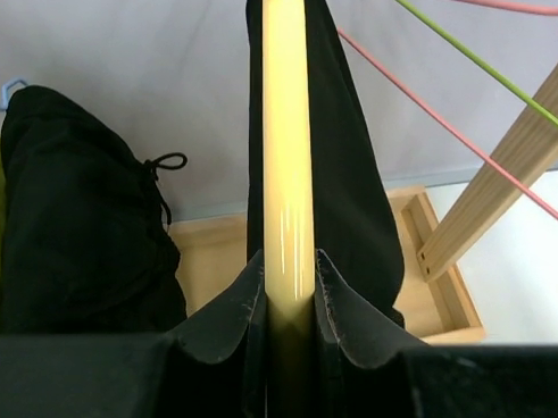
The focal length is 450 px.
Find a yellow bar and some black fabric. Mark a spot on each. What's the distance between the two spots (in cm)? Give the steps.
Yellow bar: pixel (286, 134), depth: about 11.6 cm
Black fabric: pixel (90, 253), depth: about 29.7 cm
Difference in the image plane: about 14.3 cm
Depth difference = 29.7 - 11.6 = 18.1 cm
Total distance = sqrt(difference in the image plane^2 + depth difference^2) = sqrt(14.3^2 + 18.1^2) = 23.1 cm
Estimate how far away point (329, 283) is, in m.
0.112
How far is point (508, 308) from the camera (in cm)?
63.0
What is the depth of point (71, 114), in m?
0.377
